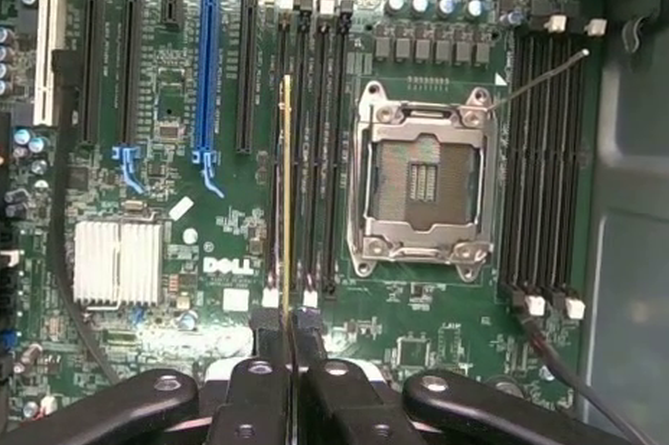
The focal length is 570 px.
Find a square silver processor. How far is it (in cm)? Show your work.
Location: (424, 157)
Opposite edges: (418, 262), (425, 104)
Size in the image = sqrt((425 - 418)^2 + (262 - 104)^2) = 158 px
True size: about 8.3 cm
Distance = focal length * true size / size in the image = 570 * 8.3 / 158 = 29.9 cm
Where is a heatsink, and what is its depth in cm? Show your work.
Location: (117, 252)
Opposite edges: (74, 262), (160, 262)
Size in the image = 160 - 74 = 86 px
True size: about 4.5 cm
Distance = focal length * true size / size in the image = 570 * 4.5 / 86 = 29.8 cm
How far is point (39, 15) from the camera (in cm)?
28.6
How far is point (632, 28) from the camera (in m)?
0.276
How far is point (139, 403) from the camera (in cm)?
9.4
